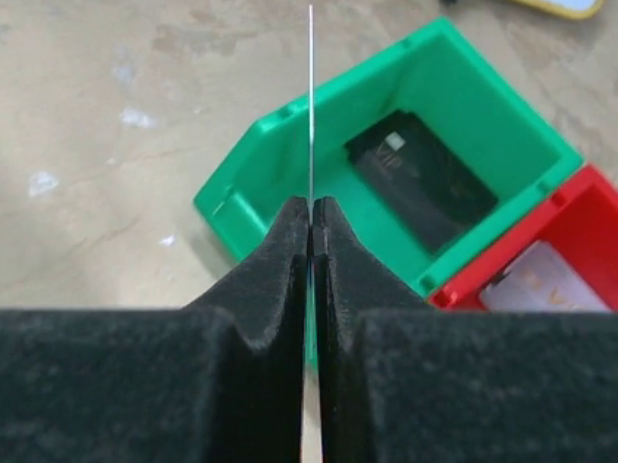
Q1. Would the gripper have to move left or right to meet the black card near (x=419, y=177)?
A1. right

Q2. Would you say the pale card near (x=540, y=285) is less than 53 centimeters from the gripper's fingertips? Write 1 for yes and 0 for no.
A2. 1

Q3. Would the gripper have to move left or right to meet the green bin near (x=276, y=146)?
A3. left

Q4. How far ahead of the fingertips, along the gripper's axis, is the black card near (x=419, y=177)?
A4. 14.0 centimeters

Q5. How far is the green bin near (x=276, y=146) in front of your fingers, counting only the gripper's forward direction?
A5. 11.5 centimeters

